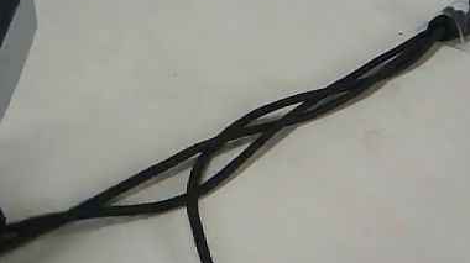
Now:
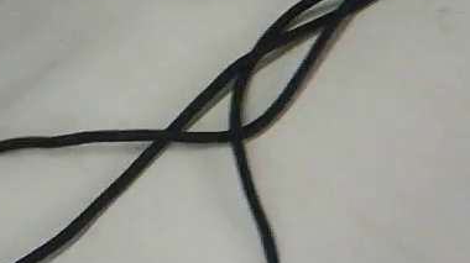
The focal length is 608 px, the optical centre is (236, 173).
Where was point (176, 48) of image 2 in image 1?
[148, 126]
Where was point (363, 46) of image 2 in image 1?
[305, 148]
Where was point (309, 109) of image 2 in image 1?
[256, 189]
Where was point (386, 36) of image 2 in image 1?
[325, 144]
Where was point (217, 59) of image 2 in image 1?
[182, 140]
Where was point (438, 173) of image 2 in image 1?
[358, 254]
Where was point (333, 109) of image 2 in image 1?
[276, 192]
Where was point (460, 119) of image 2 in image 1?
[380, 215]
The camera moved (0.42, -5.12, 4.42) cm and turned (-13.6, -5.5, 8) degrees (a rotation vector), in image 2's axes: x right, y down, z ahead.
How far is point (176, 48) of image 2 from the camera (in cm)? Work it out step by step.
Same point in image 1: (148, 126)
Lens distortion: small
With the camera's turn undone = (148, 126) rotated by (13.6, 5.5, -8) degrees = (188, -14)
Shift in y = -14 − 48 = -62 px
Pixels from centre = -14 − 173 = -187 px
Depth = (focal length × move down − pixels from centre × move ahead) ÷ shift = (608 × (-5.12) − (-187) × 4.42) ÷ (-62) = (-3112.96 − (-826.54)) ÷ (-62) = -2286.42 ÷ (-62) = 36.9 cm
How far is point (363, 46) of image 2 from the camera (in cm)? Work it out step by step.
Same point in image 1: (305, 148)
Lens distortion: small
With the camera's turn undone = (305, 148) rotated by (13.6, 5.5, -8) degrees = (354, -16)
Shift in y = -16 − 46 = -62 px
Pixels from centre = -16 − 173 = -189 px
Depth = (focal length × move down − pixels from centre × move ahead) ÷ shift = (608 × (-5.12) − (-189) × 4.42) ÷ (-62) = (-3112.96 − (-835.38)) ÷ (-62) = -2277.58 ÷ (-62) = 36.7 cm
